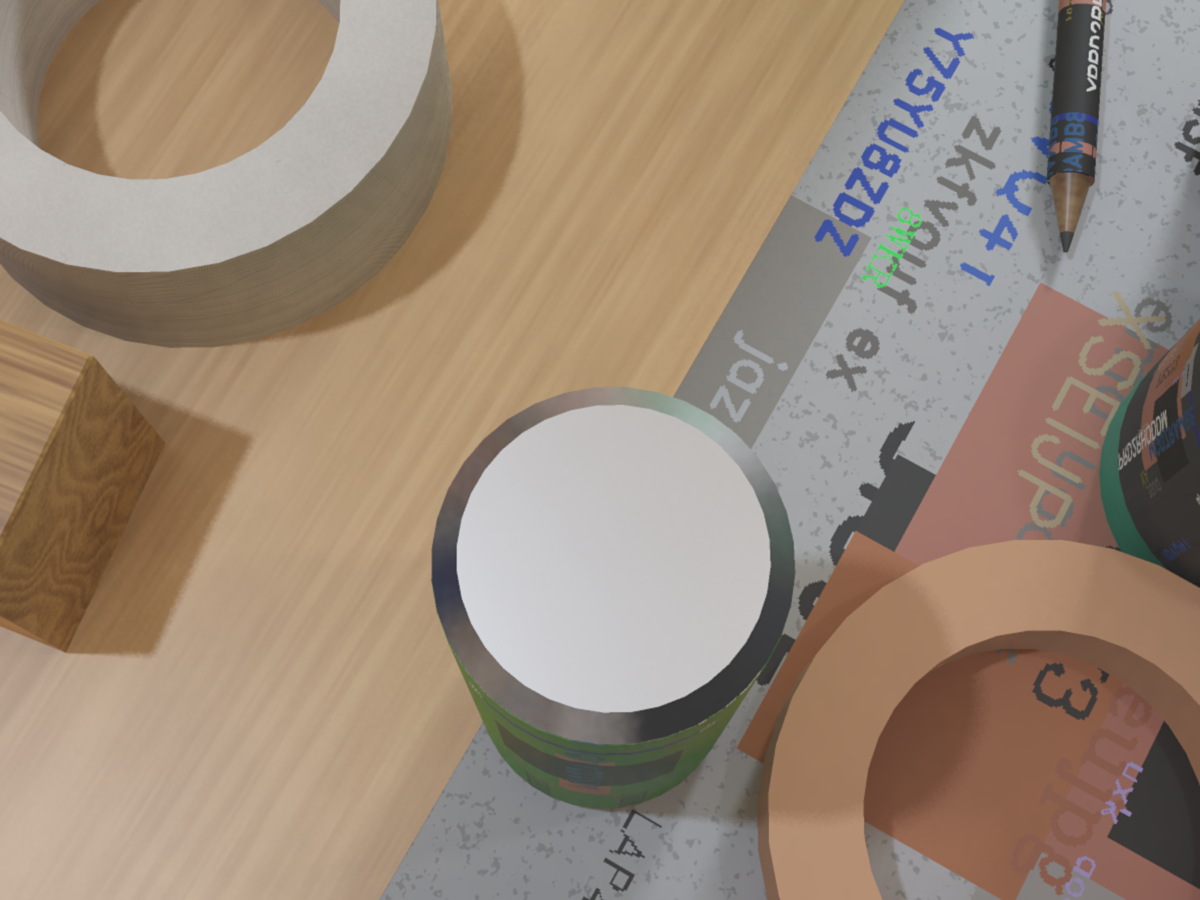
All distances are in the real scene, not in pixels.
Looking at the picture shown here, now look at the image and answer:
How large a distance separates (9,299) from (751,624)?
225 mm

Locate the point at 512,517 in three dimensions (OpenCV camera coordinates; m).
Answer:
(-0.013, 0.010, 0.267)

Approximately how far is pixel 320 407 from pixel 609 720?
0.556ft

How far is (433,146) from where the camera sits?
408 millimetres

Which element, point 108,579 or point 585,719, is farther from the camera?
point 108,579

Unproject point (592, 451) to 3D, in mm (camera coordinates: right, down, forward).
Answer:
(-1, 0, 269)

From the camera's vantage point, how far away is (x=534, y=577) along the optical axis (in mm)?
265

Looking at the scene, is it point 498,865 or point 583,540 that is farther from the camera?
point 498,865

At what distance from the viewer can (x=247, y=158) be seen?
37.4cm

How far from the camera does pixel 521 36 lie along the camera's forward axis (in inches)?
17.09

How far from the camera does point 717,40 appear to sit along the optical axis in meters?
0.43

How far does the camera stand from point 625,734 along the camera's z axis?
0.26 m

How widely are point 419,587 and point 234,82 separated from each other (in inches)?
5.02

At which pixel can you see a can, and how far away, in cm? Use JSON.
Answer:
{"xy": [611, 588], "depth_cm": 26.4}

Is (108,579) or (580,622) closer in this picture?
(580,622)

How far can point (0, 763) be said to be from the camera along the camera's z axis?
0.39 metres

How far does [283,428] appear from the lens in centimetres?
40.9

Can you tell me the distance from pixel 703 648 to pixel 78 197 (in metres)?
0.18
